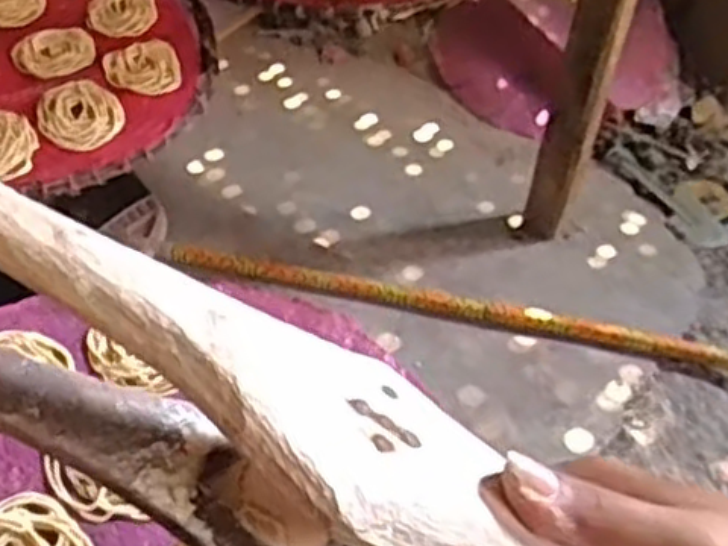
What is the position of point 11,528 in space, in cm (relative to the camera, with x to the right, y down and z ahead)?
(-17.0, 12.4, 45.6)

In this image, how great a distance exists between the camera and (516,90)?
4.784ft

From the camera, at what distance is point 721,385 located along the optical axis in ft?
3.662

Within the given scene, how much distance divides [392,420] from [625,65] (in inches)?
47.55

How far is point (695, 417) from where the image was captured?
3.548 feet

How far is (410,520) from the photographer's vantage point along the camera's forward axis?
29.5cm

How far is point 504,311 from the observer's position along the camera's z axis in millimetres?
1119

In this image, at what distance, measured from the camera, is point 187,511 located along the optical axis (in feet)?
1.012

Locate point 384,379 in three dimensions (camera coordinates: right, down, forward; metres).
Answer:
(0.004, 0.034, 0.321)

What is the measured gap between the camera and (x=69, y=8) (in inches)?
33.76

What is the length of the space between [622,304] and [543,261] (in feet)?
0.323

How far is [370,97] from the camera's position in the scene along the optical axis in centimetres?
144.8

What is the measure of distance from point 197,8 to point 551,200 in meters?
0.512

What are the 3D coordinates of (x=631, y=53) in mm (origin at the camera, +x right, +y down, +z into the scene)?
(346, -298, 1439)

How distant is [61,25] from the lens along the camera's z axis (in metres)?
0.843
